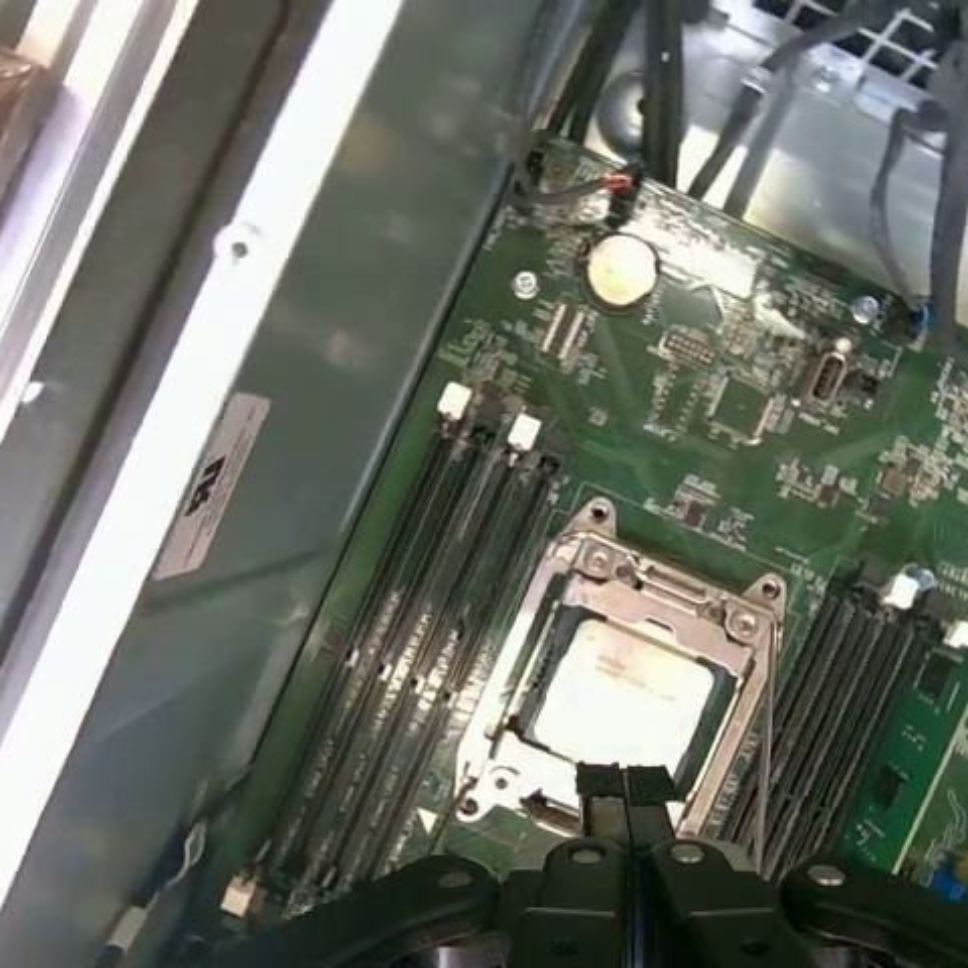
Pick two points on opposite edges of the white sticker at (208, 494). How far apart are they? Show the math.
Actual span ≈ 3.0 cm
Endpoints: (174, 575), (251, 395)
Span in the image = √((251 − 174)² + (575 − 395)²) = 196 px
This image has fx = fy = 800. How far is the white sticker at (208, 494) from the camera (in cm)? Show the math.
Distance = focal length × actual span ÷ span in the image = 800 × 3.0 ÷ 196 = 12.2 cm
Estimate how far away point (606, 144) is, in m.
0.25
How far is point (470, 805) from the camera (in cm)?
23.6
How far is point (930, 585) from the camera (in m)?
0.23
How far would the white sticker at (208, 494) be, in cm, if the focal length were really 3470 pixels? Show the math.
Distance = focal length × actual span ÷ span in the image = 3470 × 3.0 ÷ 196 = 53.1 cm
